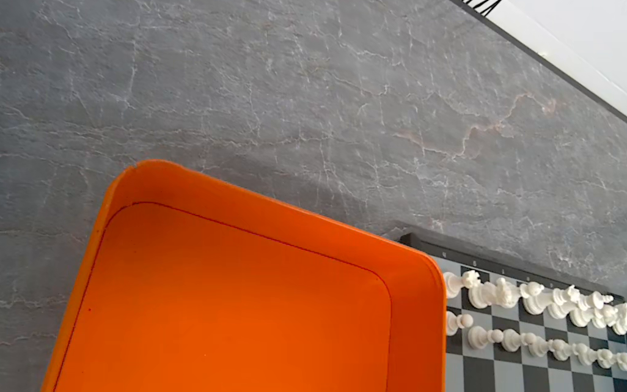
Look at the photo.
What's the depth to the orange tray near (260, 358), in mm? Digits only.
228

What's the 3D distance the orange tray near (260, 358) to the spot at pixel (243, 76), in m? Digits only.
0.173

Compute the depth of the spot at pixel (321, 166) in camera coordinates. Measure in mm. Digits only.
296

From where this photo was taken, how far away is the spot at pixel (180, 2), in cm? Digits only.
28.8

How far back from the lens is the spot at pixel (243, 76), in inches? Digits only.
11.5

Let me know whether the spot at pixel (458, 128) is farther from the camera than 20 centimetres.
Yes.

